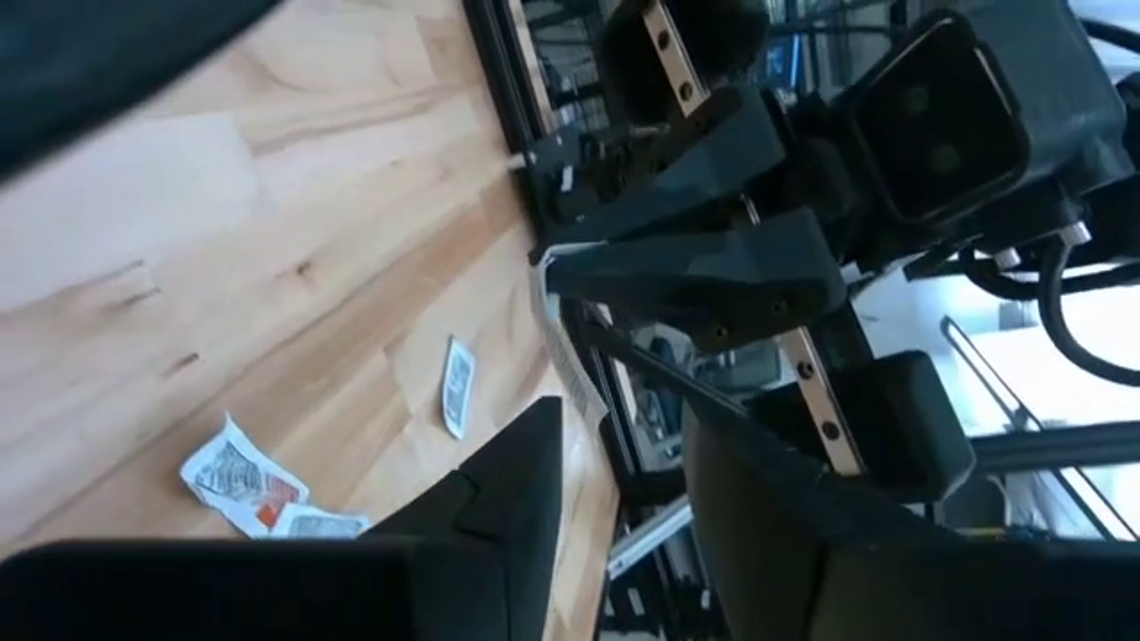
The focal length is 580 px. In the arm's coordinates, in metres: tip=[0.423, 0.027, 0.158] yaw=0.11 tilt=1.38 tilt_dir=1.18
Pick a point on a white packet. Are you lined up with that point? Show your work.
White packet: at (232, 474)
Going straight down, the gripper lands at: (45, 540)
Gap right in the picture ≈ 0.044 m
Gap up in the picture ≈ 0.038 m
Picture right, in the arm's axes = (cos(yaw), sin(yaw)) = (cos(0.11), sin(0.11)) = (0.994, 0.110)
Picture up, in the arm's axes = (-sin(yaw), cos(yaw)) = (-0.110, 0.994)
Move = gap right × picture right + gap up × picture up = 0.044 × (0.994, 0.110) + 0.038 × (-0.110, 0.994) = (0.040, 0.043) m
Target = tip + move = (0.423, 0.027) + (0.040, 0.043) = (0.463, 0.070) m
Length of the move = √(0.040² + 0.043²) = 0.059 m
Lined up (within 0.02 m)? 0.059 ≥ 0.02, so no
